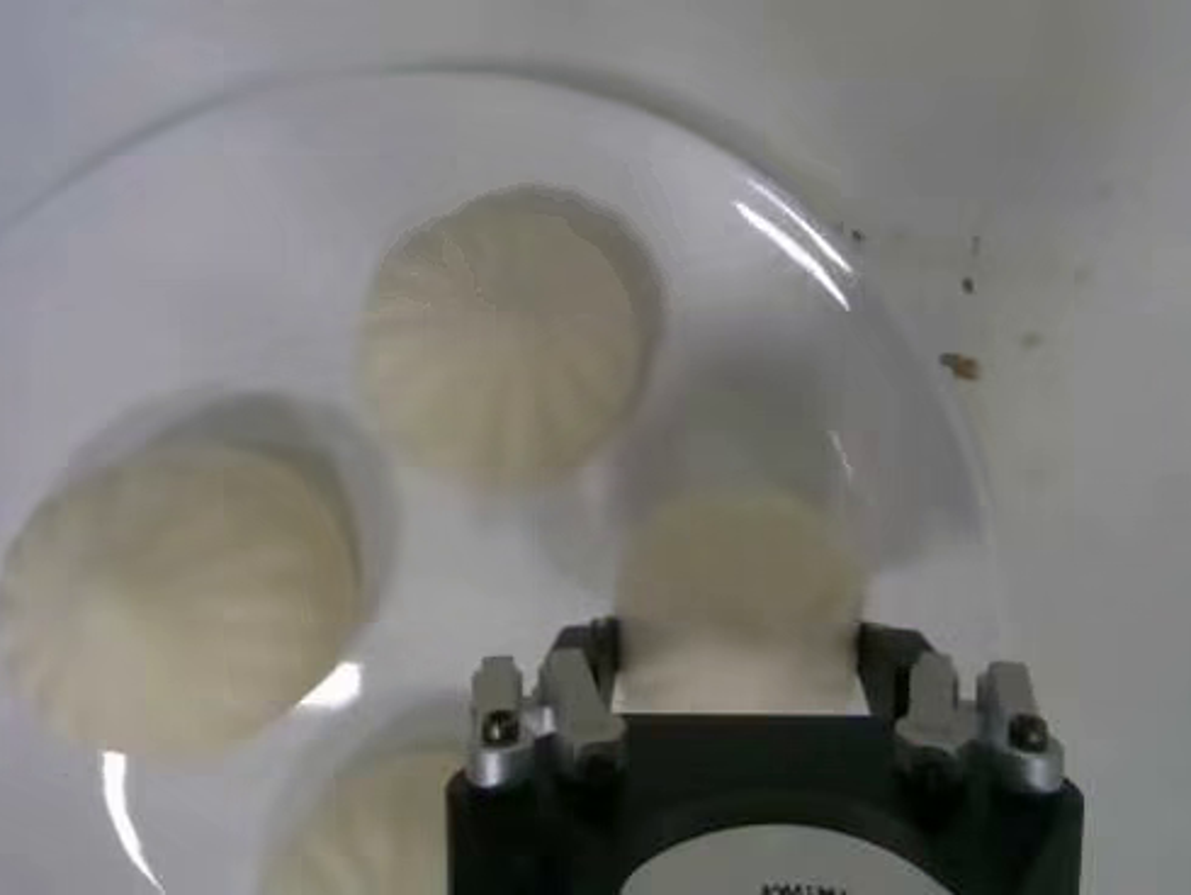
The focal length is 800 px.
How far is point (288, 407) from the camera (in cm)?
22.9
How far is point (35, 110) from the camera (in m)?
0.229
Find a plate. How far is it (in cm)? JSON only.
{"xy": [147, 322], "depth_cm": 21.4}
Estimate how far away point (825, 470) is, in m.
0.260
